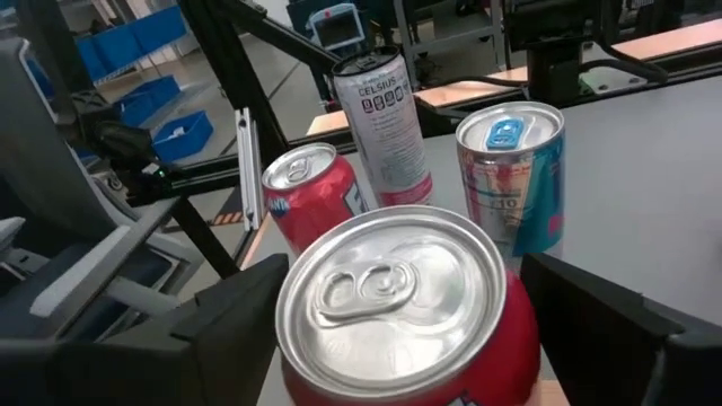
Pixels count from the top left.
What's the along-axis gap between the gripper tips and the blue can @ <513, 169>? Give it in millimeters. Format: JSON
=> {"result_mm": 72}
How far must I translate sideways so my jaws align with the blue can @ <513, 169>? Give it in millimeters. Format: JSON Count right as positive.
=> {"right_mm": 61}
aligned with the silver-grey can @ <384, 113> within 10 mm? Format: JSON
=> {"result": false}
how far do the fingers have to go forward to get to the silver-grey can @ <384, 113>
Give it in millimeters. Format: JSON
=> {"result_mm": 186}
